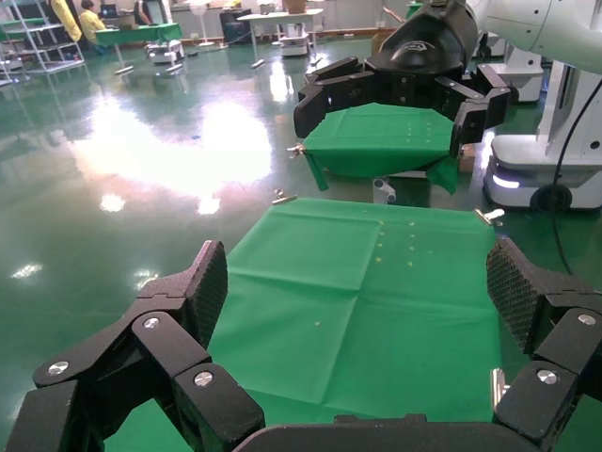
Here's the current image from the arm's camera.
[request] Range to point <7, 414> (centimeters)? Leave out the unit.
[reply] 134
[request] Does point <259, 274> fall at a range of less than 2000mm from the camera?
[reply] yes
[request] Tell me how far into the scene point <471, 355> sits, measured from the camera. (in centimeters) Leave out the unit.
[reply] 64
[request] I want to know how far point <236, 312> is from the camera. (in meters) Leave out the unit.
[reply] 0.75
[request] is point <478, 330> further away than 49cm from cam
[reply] yes
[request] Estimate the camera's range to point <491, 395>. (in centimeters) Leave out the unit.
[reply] 58
